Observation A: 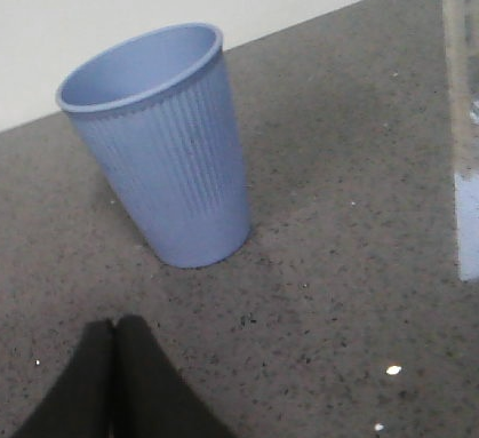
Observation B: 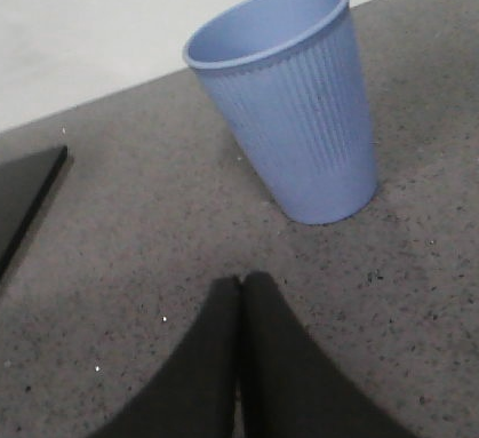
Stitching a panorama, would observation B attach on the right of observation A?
no

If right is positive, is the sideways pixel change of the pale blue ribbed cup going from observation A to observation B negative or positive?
positive

